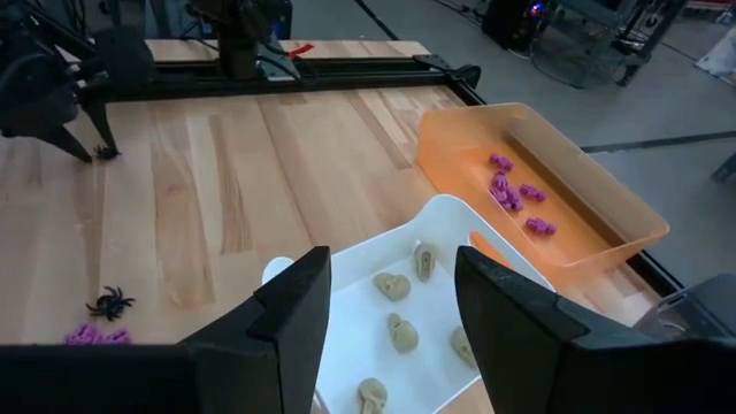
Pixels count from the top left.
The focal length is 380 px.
- Turning the photo 90 degrees so its right edge becomes the bottom, would the black spider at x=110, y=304 be below or above the gripper?
- Above.
- If the gripper must move away from the black spider, should it shift right or left in this view?
- Right.
